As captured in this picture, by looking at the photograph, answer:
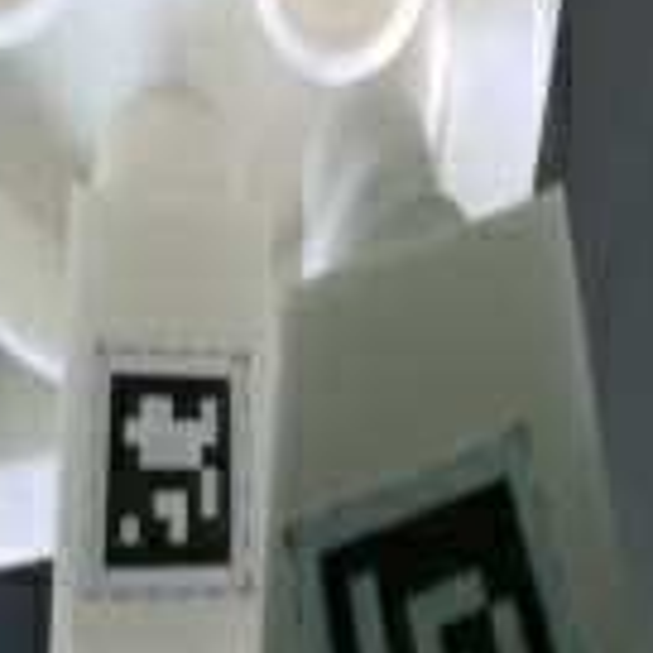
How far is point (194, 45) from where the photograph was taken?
15.9 centimetres

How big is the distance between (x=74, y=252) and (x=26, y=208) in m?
0.034

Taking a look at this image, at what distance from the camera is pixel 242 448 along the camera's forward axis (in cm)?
13.4

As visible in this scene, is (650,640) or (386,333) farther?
(650,640)

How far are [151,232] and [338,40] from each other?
4.0cm

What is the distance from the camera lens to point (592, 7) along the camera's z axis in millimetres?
180

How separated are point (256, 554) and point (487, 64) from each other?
0.223ft

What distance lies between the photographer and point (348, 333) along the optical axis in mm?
80

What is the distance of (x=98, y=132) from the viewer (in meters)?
0.164

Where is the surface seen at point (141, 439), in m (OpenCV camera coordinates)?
(-0.031, 0.011, 0.132)

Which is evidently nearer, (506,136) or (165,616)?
(165,616)

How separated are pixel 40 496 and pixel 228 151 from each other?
6.2cm

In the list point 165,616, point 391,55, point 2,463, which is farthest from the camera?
point 2,463

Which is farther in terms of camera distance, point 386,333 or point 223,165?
point 223,165

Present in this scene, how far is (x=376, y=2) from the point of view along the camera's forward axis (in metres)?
0.141

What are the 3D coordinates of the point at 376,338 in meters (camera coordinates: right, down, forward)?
(0.005, 0.001, 0.079)

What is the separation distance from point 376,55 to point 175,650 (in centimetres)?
6.8

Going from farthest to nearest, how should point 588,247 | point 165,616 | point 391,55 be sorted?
point 588,247
point 391,55
point 165,616

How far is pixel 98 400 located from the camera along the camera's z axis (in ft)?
0.435

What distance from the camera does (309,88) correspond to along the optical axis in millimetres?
165

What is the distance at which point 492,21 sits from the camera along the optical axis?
5.56 inches

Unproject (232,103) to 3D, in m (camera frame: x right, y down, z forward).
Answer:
(-0.020, -0.027, 0.165)

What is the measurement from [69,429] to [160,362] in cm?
1.6
